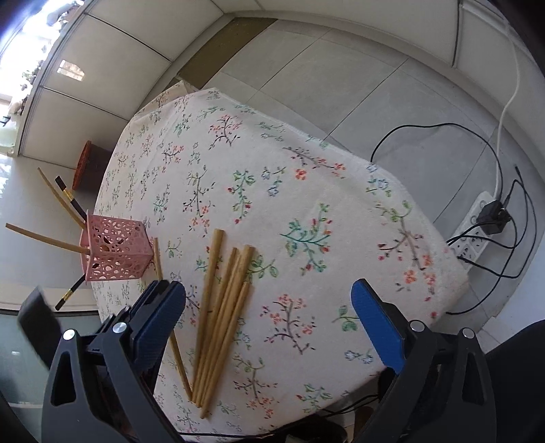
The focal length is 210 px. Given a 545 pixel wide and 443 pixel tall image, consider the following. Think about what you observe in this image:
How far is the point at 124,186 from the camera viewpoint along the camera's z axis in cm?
36.1

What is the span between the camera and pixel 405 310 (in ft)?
0.403

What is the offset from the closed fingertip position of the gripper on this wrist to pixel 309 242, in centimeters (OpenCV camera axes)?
(3.1, -2.3, 3.7)

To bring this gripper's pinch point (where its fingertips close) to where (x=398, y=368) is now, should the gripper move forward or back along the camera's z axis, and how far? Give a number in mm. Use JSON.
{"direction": "back", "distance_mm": 75}

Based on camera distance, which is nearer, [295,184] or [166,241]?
[295,184]

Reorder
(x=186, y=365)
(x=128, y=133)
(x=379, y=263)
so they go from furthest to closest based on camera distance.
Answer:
(x=128, y=133) → (x=186, y=365) → (x=379, y=263)

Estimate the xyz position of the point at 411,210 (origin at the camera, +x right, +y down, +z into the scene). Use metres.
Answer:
(0.114, -0.012, 0.140)

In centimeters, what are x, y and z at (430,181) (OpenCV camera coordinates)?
(32.4, -8.9, 32.4)

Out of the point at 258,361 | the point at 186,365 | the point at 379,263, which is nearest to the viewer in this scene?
the point at 379,263

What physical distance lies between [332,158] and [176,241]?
0.206m

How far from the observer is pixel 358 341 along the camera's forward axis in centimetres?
13.7

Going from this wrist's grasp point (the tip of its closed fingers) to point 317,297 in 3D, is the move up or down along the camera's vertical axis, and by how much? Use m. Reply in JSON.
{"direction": "down", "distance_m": 0.021}

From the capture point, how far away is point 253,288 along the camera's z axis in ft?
0.614

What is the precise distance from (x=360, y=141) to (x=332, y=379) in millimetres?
438

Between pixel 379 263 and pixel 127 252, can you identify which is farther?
pixel 127 252

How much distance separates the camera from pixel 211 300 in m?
0.210

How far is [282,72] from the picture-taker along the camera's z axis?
0.527 metres

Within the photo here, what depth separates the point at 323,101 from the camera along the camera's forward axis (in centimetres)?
45.4

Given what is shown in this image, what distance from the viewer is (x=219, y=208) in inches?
8.54

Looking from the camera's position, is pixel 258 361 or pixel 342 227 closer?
pixel 342 227

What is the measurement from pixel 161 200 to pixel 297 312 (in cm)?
23.8

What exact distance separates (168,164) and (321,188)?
0.761 feet

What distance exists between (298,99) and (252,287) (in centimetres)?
50.7

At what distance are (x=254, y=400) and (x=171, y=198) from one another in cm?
27.3

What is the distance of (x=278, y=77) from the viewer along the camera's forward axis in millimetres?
532

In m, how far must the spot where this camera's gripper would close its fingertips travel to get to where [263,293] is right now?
0.058

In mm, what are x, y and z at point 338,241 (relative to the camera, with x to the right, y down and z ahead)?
(53, 12, 155)
